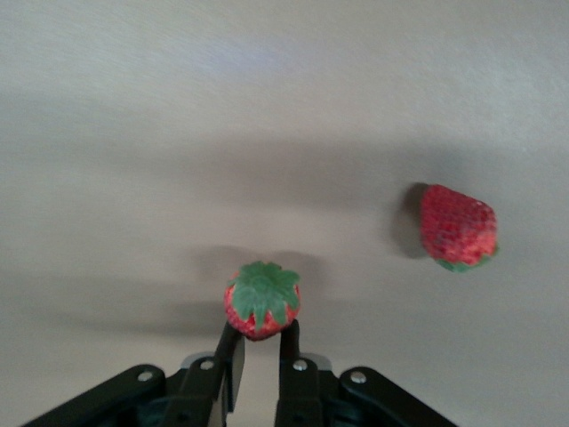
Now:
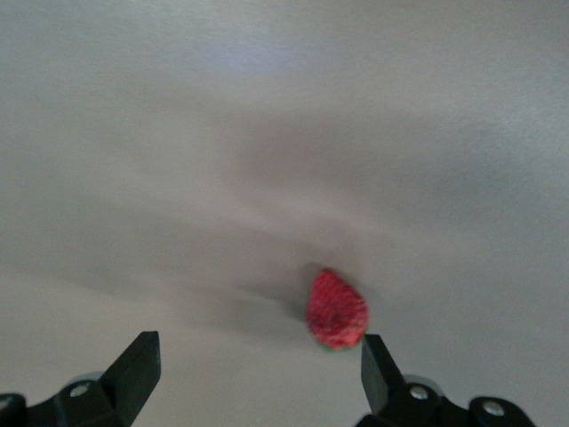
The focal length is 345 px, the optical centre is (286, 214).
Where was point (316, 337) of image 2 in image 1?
[448, 255]
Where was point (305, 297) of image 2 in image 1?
[412, 226]
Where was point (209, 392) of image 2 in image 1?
hidden
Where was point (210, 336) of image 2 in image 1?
[312, 300]
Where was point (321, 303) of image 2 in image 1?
[442, 218]
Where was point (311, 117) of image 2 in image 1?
[393, 13]
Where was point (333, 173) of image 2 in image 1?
[424, 72]
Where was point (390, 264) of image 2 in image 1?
[498, 166]
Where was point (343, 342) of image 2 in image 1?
[481, 252]
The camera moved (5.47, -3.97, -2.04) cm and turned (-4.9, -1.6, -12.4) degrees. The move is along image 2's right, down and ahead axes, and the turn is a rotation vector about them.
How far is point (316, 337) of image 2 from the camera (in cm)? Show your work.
In image 1: (448, 255)
Lens distortion: small
Corrected for the turn = (448, 255) rotated by (4.9, 1.6, 12.4) degrees = (449, 261)
Parallax in x = 449 - 316 = 133 px
Pixels from centre = 449 - 286 = 163 px
Depth = (focal length * move right - pixels from centre * move ahead) / parallax = (345 * 5.47 - 163 * (-2.04)) / 133 = (1887.15 - (-332.52)) / 133 = 2219.67 / 133 = 16.7 cm
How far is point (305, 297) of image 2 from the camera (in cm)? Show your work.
In image 1: (412, 226)
Lens distortion: small
Corrected for the turn = (412, 226) rotated by (4.9, 1.6, 12.4) degrees = (420, 225)
Parallax in x = 420 - 305 = 115 px
Pixels from centre = 420 - 286 = 134 px
Depth = (focal length * move right - pixels from centre * move ahead) / parallax = (345 * 5.47 - 134 * (-2.04)) / 115 = (1887.15 - (-273.36)) / 115 = 2160.51 / 115 = 18.8 cm
